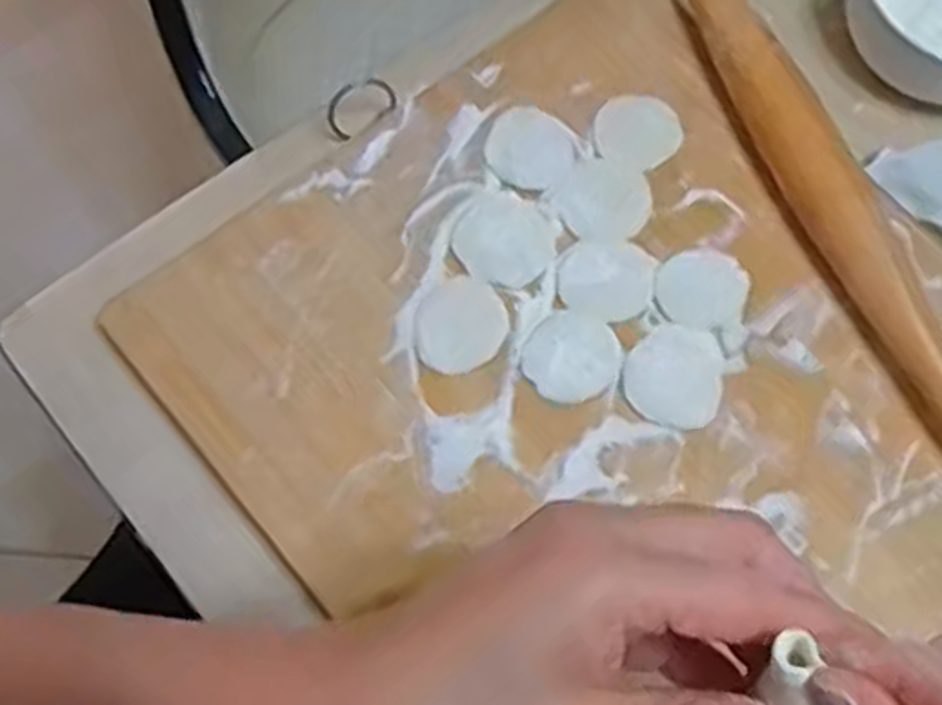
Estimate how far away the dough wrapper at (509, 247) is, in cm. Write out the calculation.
Endpoints: (448, 242), (555, 241)
Real size ~ 4.7 cm
Apparent size = sqrt((555 - 448)**2 + (242 - 241)**2) = 107 px
Focal length ~ 1070 px
Distance from the camera = focal length * real size / apparent size = 1070 * 4.7 / 107 = 47.0 cm
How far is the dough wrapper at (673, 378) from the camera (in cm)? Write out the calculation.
Endpoints: (673, 325), (673, 430)
Real size ~ 4.4 cm
Apparent size = 430 - 325 = 105 px
Distance from the camera = focal length * real size / apparent size = 1070 * 4.4 / 105 = 44.8 cm
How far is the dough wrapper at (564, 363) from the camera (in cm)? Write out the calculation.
Endpoints: (519, 357), (623, 357)
Real size ~ 4.4 cm
Apparent size = 623 - 519 = 104 px
Distance from the camera = focal length * real size / apparent size = 1070 * 4.4 / 104 = 45.3 cm
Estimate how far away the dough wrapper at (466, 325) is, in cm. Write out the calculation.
Endpoints: (461, 275), (461, 375)
Real size ~ 4.3 cm
Apparent size = 375 - 275 = 100 px
Distance from the camera = focal length * real size / apparent size = 1070 * 4.3 / 100 = 46.0 cm
